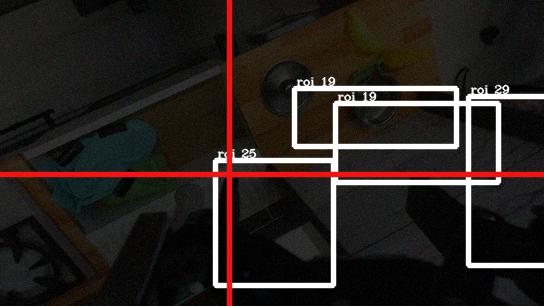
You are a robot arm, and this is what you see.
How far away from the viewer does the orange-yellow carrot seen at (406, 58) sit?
~54.3 centimeters
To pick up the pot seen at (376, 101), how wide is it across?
~9.4 centimeters
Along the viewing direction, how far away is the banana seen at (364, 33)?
~52.1 centimeters
